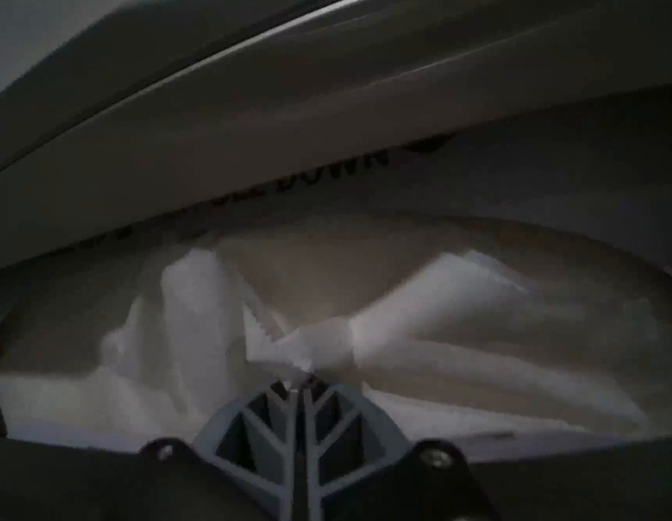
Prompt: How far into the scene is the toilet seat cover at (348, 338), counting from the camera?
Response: roughly 11.3 centimetres

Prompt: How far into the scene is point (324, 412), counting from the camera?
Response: roughly 10.0 centimetres

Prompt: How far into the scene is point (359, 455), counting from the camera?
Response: roughly 9.0 centimetres

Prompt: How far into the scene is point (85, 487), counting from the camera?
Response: roughly 13.5 centimetres

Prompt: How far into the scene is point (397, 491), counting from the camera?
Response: roughly 6.4 centimetres

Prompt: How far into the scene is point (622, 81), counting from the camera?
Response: roughly 6.7 centimetres

